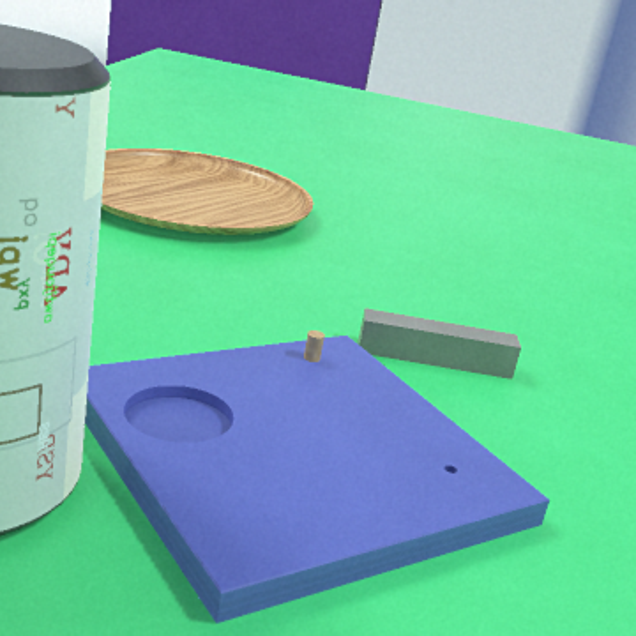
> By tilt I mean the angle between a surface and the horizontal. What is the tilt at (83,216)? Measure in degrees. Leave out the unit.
90
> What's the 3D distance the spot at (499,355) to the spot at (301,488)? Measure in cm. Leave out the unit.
14.0
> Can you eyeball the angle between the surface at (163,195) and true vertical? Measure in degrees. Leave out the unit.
90
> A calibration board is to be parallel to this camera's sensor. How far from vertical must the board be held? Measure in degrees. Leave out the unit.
24
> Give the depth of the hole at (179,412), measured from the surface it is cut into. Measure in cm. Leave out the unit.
0.5
